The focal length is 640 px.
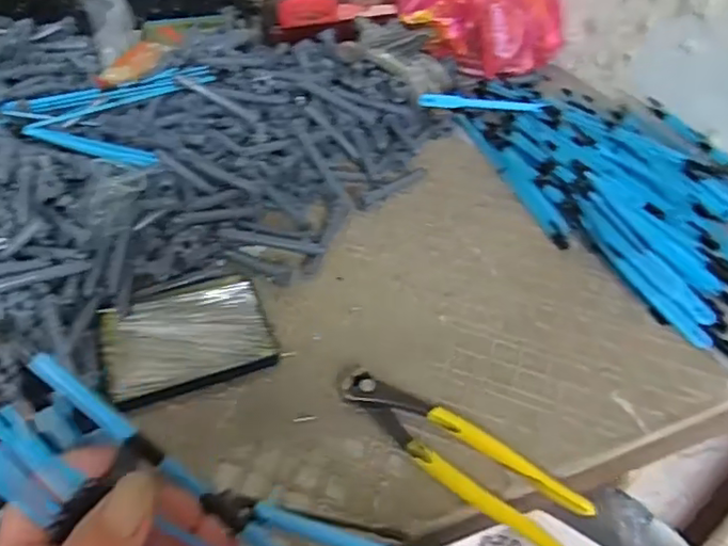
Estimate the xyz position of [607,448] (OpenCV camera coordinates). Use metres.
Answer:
(0.158, 0.114, 0.464)

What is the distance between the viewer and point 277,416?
45.6cm

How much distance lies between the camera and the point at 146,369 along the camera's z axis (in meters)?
0.478

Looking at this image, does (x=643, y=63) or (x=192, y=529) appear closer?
(x=192, y=529)

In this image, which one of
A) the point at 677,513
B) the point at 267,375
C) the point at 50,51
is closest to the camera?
the point at 267,375

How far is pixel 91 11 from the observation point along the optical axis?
671 mm

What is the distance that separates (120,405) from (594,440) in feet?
1.072

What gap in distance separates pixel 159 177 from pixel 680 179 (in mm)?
483

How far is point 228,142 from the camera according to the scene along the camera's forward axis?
24.62 inches

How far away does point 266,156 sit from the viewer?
62.4 cm

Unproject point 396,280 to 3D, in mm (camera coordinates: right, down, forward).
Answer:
(23, 5, 553)

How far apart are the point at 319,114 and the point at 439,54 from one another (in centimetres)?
22.0

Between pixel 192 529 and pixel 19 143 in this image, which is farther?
pixel 19 143

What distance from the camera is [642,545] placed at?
74.5 cm

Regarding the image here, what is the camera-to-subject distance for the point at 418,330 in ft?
1.694

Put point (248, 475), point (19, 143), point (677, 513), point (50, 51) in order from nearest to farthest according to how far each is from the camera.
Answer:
point (248, 475), point (19, 143), point (50, 51), point (677, 513)

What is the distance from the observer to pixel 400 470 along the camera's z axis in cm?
43.0

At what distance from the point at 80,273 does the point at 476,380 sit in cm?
32.2

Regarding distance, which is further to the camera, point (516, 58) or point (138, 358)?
point (516, 58)

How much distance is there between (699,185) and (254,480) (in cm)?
48.3

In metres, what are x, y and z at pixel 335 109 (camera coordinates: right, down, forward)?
(-0.034, -0.177, 0.671)

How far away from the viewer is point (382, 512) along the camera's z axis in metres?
0.418

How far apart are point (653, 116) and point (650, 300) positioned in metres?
0.289
